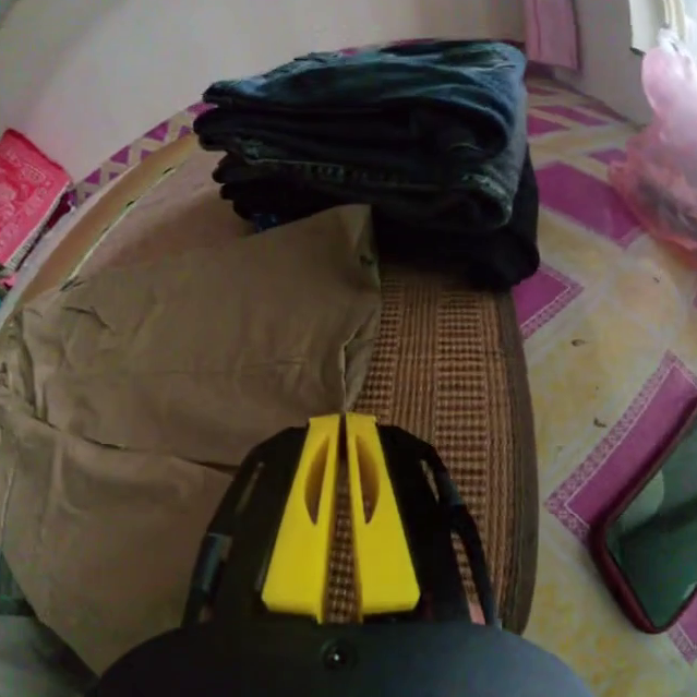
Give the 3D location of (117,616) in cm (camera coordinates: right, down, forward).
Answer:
(-24.8, 26.0, 18.2)

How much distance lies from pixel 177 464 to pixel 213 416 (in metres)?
0.063

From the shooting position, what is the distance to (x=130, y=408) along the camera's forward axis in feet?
1.059

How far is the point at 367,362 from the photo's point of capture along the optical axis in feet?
0.938

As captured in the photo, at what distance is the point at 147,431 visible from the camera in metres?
0.302

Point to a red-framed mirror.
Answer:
(684, 507)

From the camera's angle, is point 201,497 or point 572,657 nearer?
point 572,657

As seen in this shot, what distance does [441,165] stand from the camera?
0.860 feet

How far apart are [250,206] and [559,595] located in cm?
55.0

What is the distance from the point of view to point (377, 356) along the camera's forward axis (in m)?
0.294

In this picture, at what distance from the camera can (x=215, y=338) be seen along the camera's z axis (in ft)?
1.136

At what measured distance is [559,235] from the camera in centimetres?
35.3

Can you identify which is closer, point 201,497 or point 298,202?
point 201,497

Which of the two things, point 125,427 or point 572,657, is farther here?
point 125,427

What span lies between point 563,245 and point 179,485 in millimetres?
526

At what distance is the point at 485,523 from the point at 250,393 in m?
0.239

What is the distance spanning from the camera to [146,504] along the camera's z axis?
25.2cm

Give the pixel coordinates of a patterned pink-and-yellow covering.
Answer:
(631,345)

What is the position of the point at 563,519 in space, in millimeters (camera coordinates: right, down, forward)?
(166, 121, 176)
